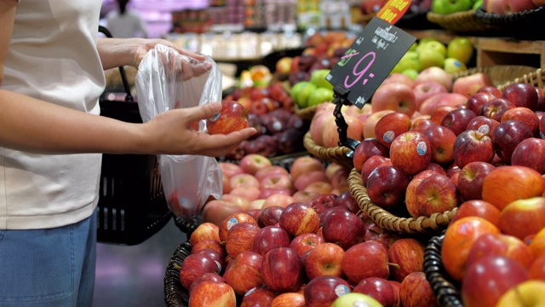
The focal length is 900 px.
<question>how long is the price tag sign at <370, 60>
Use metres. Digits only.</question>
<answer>0.17</answer>
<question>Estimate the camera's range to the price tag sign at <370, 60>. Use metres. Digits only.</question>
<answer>1.43</answer>
